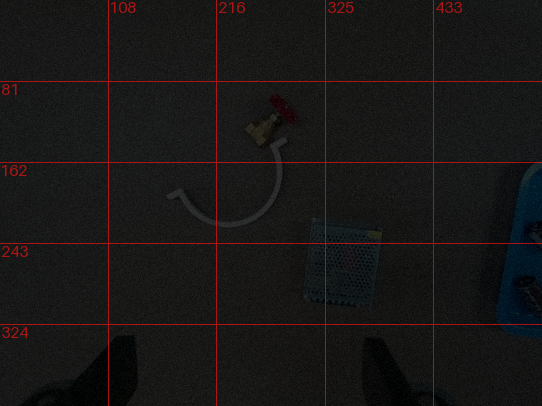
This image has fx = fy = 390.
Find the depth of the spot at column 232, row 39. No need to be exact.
about 23 inches
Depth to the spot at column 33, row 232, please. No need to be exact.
about 24 inches
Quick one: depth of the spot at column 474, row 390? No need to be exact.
about 24 inches
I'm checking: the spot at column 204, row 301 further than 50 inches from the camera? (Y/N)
N
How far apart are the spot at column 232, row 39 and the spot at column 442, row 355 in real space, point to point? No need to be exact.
about 23 inches
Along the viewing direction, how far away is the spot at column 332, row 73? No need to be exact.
about 22 inches
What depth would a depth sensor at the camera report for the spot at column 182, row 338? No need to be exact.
about 24 inches
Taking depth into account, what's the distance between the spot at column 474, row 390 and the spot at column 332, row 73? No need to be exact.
about 22 inches
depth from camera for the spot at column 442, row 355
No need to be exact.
about 24 inches
